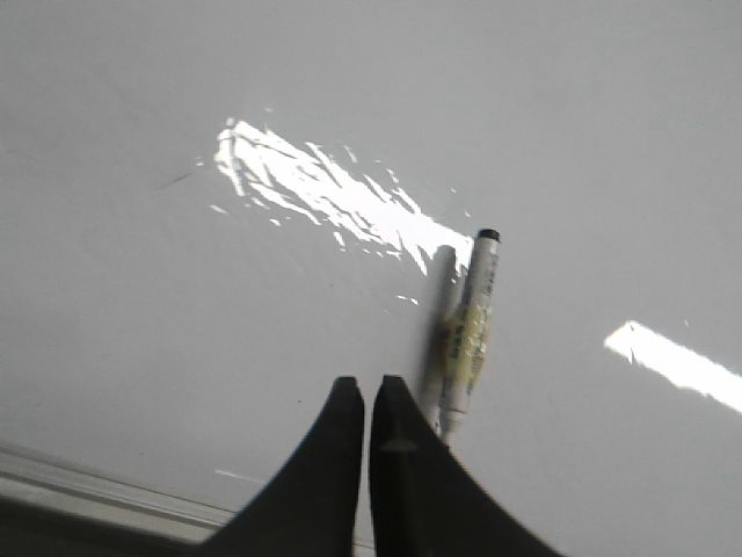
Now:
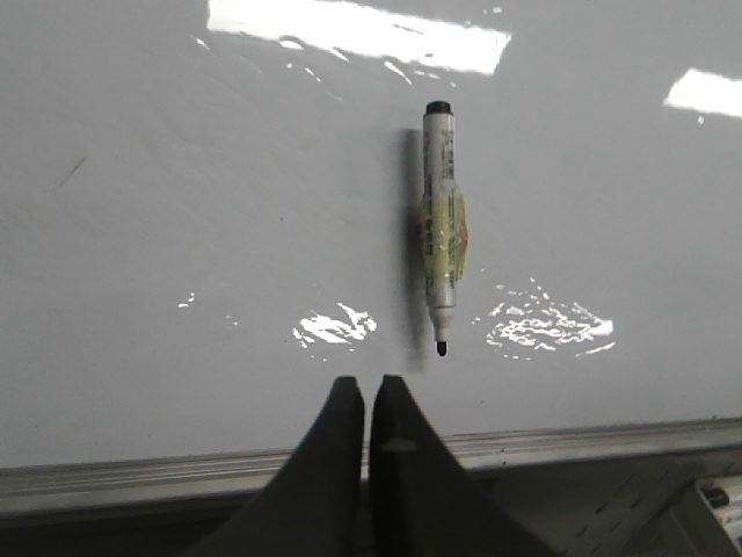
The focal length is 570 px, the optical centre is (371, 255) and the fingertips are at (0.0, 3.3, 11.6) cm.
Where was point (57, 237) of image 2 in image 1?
[138, 229]
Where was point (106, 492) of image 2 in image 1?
[77, 500]
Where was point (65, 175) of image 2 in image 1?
[167, 181]
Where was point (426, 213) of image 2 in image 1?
[458, 320]
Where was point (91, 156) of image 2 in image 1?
[193, 174]
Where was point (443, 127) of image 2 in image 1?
[491, 250]
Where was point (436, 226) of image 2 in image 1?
[467, 332]
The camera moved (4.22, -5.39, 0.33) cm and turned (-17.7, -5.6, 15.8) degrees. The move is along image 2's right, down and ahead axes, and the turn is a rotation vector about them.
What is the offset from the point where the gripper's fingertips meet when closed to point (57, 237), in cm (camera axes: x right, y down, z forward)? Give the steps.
Match in image 1: (138, 229)
Lens distortion: small
Corrected for the turn = (138, 229) rotated by (17.7, 5.6, -15.8) degrees = (169, 110)
Disparity in y = 110 - 237 = -127 px
Pixels from centre = 110 - 255 = -145 px
Depth = (focal length * move down - pixels from centre * move ahead) / disparity = (570 * (-5.39) - (-145) * 0.33) / (-127) = (-3072.3 - (-47.85)) / (-127) = -3024.45 / (-127) = 23.8 cm
Right of the camera = (x - centre x) * depth / focal length = (57 - 371) * 23.8 / 570 = -13.1 cm
Down from the camera = (y - centre y) * depth / focal length = (237 - 255) * 23.8 / 570 = -0.8 cm
Offset = (right, down, depth) - fingertips = (-13.1, -0.8, 23.8) - (0.0, 3.3, 11.6) = (-13.1, -4.1, 12.2) cm
Between the fingers? no
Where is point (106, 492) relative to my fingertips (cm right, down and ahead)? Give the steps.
Match in image 1: (77, 500)
Lens distortion: small
Corrected for the turn = (77, 500) rotated by (17.7, 5.6, -15.8) degrees = (211, 360)
Disparity in y = 360 - 492 = -132 px
Pixels from centre = 360 - 255 = 105 px
Depth = (focal length * move down - pixels from centre * move ahead) / disparity = (570 * (-5.39) - 105 * 0.33) / (-132) = (-3072.3 - 34.65) / (-132) = -3106.95 / (-132) = 23.5 cm
Right of the camera = (x - centre x) * depth / focal length = (106 - 371) * 23.5 / 570 = -10.9 cm
Down from the camera = (y - centre y) * depth / focal length = (492 - 255) * 23.5 / 570 = 9.8 cm
Offset = (right, down, depth) - fingertips = (-10.9, 9.8, 23.5) - (0.0, 3.3, 11.6) = (-10.9, 6.5, 11.9) cm
Between the fingers? no
